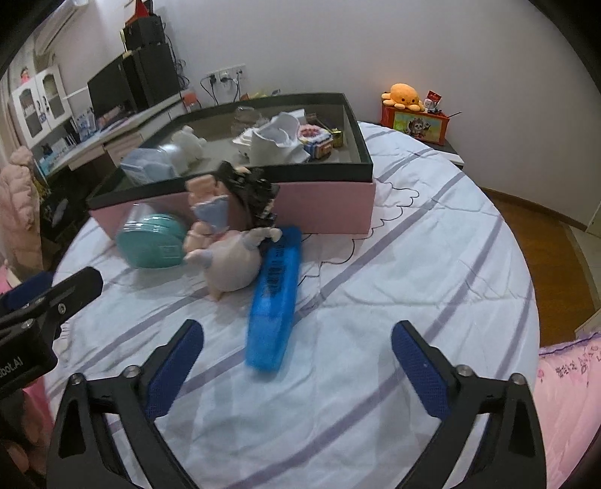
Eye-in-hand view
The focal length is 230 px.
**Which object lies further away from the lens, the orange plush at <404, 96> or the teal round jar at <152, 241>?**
The orange plush

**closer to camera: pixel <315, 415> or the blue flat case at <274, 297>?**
Pixel <315, 415>

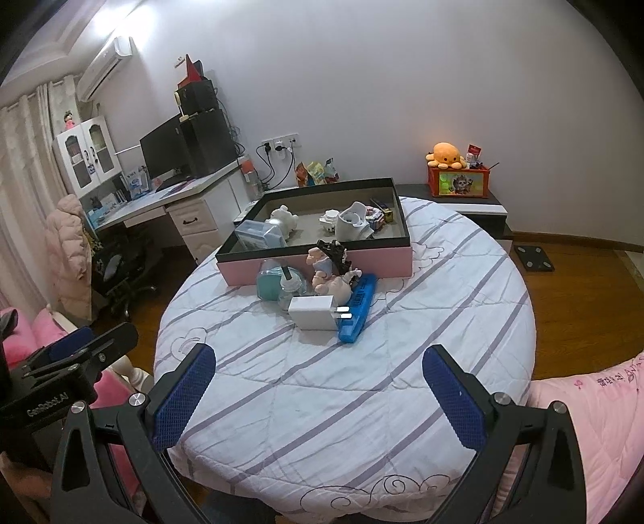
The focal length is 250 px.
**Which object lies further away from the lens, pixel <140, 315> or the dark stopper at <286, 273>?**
Pixel <140, 315>

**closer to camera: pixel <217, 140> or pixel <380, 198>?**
Pixel <380, 198>

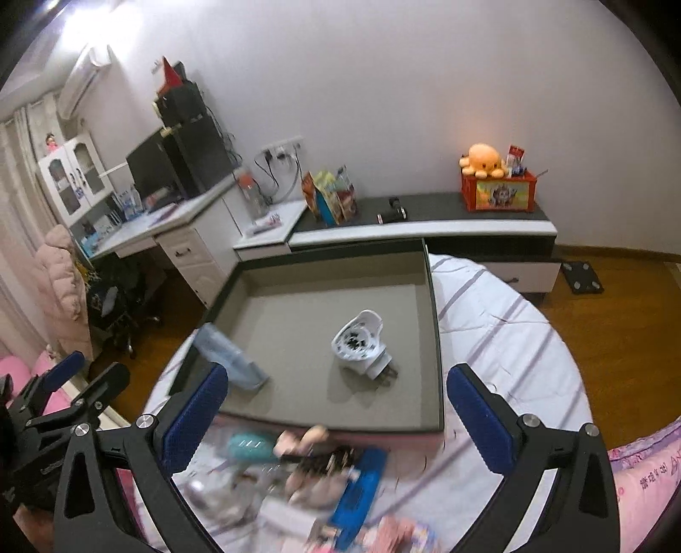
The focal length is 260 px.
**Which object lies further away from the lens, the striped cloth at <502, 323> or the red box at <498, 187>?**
The red box

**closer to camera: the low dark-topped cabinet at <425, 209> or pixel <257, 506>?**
Pixel <257, 506>

